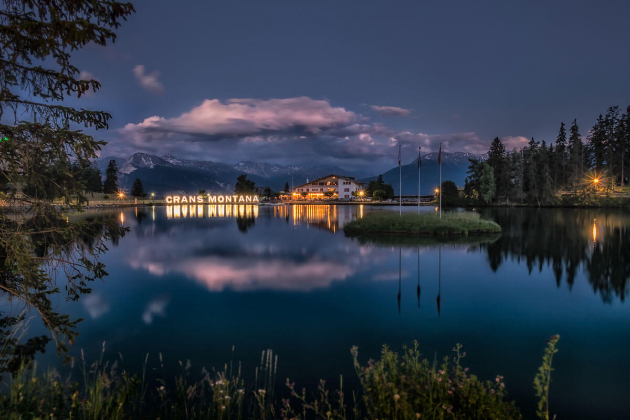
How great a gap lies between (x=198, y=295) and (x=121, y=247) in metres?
18.5

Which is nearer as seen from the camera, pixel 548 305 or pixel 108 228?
pixel 108 228

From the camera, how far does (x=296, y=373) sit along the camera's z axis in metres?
8.57

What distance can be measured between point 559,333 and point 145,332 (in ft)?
44.7

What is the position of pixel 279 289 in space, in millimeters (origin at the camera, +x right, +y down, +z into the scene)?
(-1757, 3860, 16812)

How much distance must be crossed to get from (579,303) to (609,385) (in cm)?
761

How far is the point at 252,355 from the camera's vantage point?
31.8 feet

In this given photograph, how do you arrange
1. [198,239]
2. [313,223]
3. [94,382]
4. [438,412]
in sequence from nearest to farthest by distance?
[438,412] → [94,382] → [198,239] → [313,223]

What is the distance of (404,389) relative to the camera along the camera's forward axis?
5.64 meters

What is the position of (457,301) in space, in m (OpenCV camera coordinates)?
(6.11, 3.90, 14.75)

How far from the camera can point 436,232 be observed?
3488 centimetres

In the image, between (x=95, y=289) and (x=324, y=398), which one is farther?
(x=95, y=289)

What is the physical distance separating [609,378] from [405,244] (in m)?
20.8

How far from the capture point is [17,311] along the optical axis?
1273 cm

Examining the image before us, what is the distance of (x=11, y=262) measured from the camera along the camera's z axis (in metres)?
6.52

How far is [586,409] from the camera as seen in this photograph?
705cm

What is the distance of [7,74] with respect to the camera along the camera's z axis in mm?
6844

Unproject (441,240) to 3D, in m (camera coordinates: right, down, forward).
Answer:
(11.44, 2.78, 31.19)

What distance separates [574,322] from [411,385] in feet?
32.6

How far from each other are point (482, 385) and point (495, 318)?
26.1 ft

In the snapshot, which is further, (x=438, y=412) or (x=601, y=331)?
(x=601, y=331)

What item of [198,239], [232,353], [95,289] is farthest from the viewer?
[198,239]

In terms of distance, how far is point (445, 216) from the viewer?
42125mm
